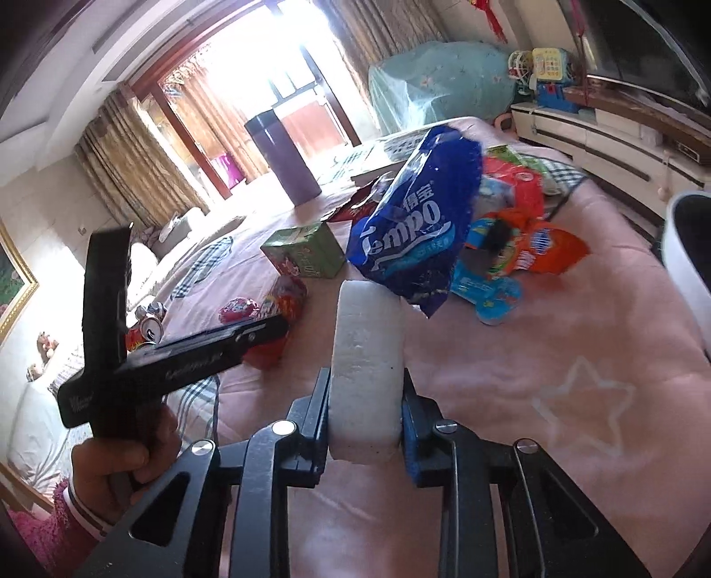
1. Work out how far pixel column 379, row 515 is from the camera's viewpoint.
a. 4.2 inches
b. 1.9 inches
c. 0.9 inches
a
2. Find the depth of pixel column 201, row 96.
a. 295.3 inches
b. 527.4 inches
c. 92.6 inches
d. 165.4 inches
c
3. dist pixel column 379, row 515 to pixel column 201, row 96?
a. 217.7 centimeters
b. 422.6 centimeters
b
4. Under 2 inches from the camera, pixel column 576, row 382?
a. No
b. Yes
a
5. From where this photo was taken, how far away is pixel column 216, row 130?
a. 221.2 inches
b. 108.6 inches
b
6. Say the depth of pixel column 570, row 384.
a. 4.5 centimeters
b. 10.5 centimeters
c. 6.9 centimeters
b
